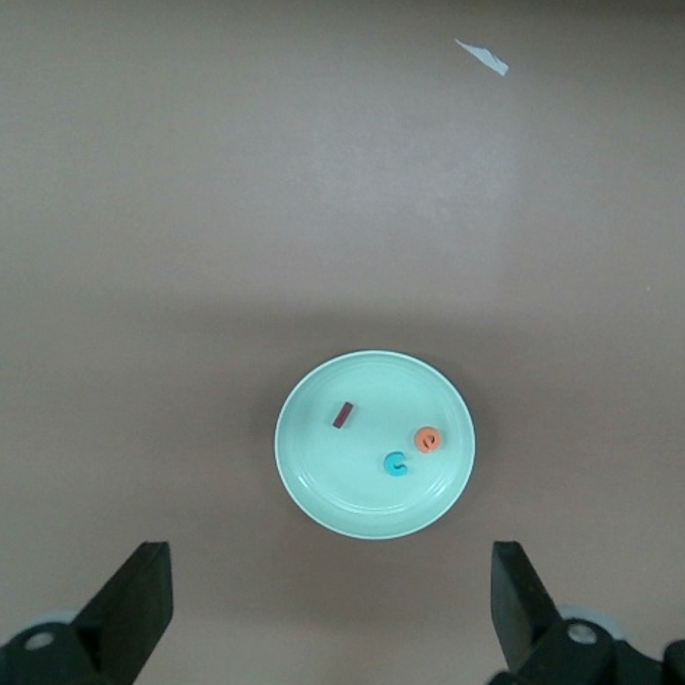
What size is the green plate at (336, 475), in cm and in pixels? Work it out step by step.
Physical span ~ 19.7 cm
Opposite edges: (275, 445), (474, 445)
Span in pixels = 474 - 275 = 199 px
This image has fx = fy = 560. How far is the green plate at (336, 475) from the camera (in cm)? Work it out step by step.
Depth = focal length * physical span / span in pixels = 560 * 19.7 / 199 = 55.4 cm
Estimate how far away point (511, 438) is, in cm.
57.6
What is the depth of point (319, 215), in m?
0.54
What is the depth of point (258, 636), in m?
0.62
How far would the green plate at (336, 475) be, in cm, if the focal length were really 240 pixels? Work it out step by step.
Depth = focal length * physical span / span in pixels = 240 * 19.7 / 199 = 23.8 cm
